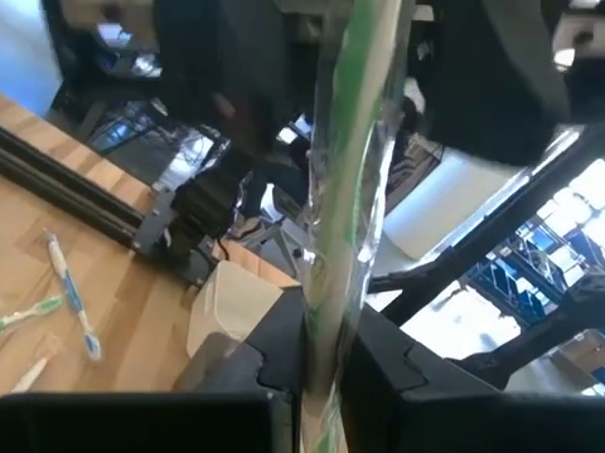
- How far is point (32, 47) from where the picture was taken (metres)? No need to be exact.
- Roughly 2.59 m
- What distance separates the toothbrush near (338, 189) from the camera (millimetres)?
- Roughly 74 mm
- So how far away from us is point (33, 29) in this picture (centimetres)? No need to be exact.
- Roughly 279 cm
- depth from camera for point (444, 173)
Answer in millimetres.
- Roughly 4618 mm
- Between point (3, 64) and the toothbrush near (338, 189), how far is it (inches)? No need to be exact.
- Roughly 114 in
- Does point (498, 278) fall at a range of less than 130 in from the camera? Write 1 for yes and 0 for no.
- 0
